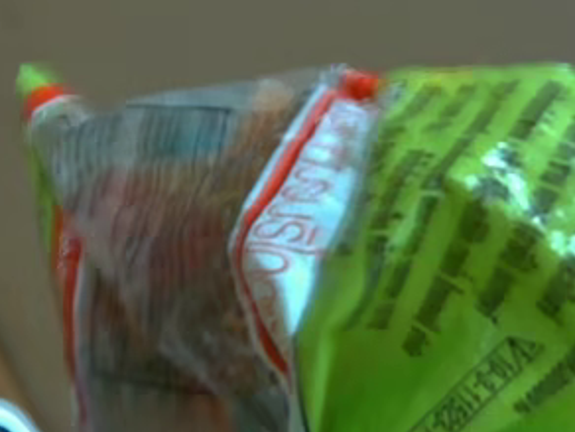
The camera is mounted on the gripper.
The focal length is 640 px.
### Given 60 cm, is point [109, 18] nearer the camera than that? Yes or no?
yes

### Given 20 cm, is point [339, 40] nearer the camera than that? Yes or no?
no

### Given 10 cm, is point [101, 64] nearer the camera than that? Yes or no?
no

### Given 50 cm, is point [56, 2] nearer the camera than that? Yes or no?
yes

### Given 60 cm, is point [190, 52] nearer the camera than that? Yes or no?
yes

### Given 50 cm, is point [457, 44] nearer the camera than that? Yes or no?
yes

